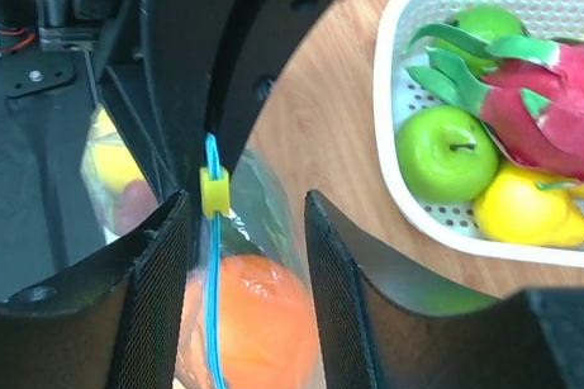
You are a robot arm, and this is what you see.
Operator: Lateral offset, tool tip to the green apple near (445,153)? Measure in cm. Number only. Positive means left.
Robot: -14.8
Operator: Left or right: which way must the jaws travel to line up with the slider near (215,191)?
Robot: left
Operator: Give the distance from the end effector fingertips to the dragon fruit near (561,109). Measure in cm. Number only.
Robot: 25.5
